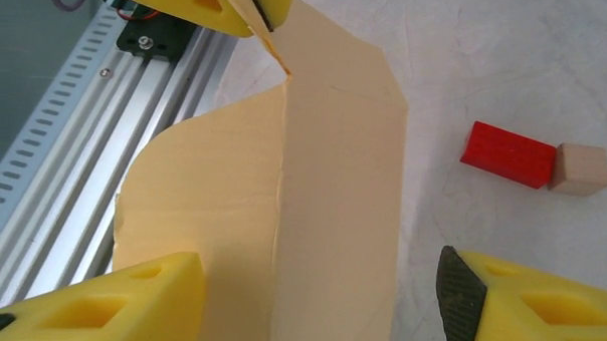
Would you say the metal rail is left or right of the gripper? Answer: Left.
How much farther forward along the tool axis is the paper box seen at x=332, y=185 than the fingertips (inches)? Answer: 1.4 inches.
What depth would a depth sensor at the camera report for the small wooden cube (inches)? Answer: 11.3 inches.
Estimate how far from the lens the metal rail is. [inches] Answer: 14.9 inches.
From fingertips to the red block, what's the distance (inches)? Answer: 10.2 inches.
